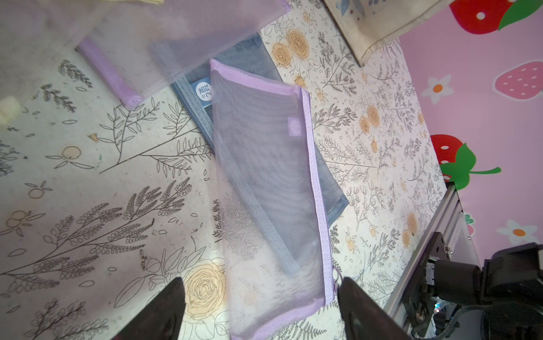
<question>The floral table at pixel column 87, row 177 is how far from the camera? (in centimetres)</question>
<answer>Roughly 12 cm from the viewpoint.</answer>
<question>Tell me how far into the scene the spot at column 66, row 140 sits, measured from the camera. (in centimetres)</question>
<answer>Approximately 12 cm.</answer>
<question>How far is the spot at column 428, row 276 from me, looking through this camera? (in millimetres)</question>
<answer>318 mm or so.</answer>
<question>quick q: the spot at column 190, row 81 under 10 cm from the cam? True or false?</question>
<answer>false</answer>
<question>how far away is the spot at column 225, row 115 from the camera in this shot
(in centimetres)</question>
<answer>18 cm.</answer>
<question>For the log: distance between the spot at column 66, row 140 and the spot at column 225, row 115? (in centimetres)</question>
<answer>Straight line: 11 cm.</answer>
